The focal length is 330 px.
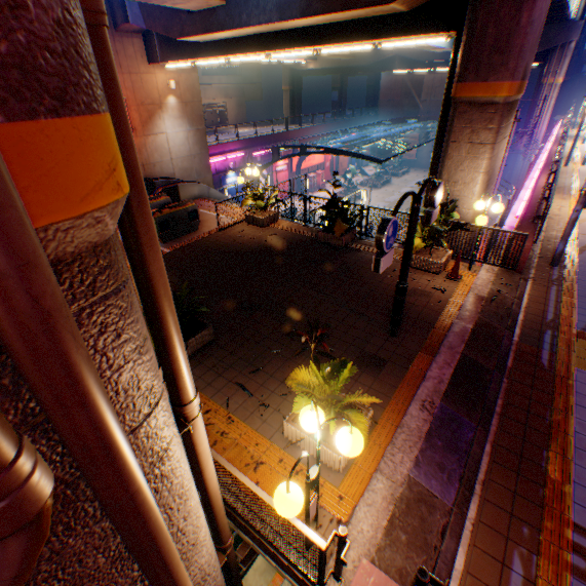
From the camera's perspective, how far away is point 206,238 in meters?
12.7

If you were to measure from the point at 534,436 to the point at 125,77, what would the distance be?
21358 millimetres

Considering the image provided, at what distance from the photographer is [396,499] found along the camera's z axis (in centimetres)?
466

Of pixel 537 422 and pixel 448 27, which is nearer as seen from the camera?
pixel 537 422

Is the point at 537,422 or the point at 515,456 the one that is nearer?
the point at 515,456

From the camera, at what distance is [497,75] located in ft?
28.1

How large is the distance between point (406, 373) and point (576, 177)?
2169cm

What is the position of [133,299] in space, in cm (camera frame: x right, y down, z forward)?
(-81, 3, 166)

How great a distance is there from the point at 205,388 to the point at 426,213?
19.0ft

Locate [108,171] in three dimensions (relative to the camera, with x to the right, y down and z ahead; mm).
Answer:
(-739, -485, 1281)

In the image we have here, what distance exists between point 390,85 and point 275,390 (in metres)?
53.5

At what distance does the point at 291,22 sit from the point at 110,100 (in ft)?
39.5

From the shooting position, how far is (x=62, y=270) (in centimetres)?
125

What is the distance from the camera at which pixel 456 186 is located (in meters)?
10.4

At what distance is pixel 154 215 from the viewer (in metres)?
11.8

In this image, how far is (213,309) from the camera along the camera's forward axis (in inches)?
340

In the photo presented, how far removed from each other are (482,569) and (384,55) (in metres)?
45.3

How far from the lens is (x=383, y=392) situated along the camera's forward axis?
628 cm

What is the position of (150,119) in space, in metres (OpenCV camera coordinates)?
(-8.05, -9.79, 18.04)

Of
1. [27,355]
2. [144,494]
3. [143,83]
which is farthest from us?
[143,83]

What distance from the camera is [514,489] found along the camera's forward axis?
499 centimetres

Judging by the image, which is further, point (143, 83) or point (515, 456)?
point (143, 83)

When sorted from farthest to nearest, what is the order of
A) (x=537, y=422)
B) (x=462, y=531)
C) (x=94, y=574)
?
(x=537, y=422)
(x=462, y=531)
(x=94, y=574)
